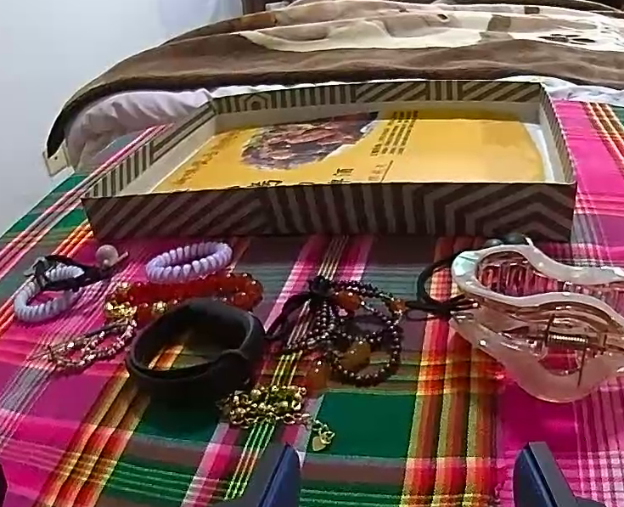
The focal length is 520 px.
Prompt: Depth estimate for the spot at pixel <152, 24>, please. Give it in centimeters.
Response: approx. 202.0 cm

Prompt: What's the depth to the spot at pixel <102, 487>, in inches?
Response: approx. 7.1 in

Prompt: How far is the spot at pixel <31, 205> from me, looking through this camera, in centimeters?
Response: approx. 153.3 cm

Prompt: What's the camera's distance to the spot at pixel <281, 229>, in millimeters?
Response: approx. 317 mm

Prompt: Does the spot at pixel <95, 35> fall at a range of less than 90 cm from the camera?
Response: no

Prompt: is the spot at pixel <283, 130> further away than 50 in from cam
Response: no

